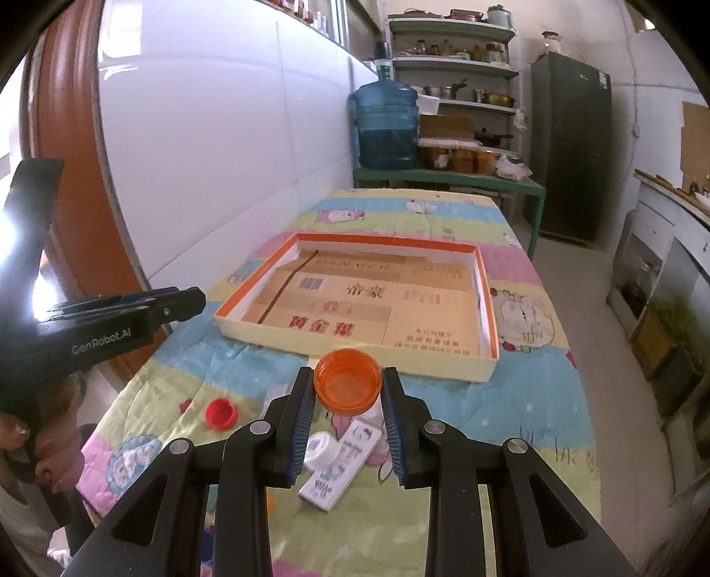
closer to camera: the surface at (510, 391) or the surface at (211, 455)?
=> Of the surface at (510, 391) and the surface at (211, 455), the lower depth value goes to the surface at (211, 455).
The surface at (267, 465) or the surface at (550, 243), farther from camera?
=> Comparing the surface at (267, 465) with the surface at (550, 243), the object at greater depth is the surface at (550, 243).
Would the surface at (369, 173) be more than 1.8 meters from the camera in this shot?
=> No.
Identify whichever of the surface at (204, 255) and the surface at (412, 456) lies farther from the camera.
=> Between the surface at (204, 255) and the surface at (412, 456), the more distant from the lens is the surface at (204, 255).
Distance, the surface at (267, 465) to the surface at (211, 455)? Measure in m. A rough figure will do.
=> Straight-line distance, the surface at (267, 465) to the surface at (211, 455): 0.02 meters.
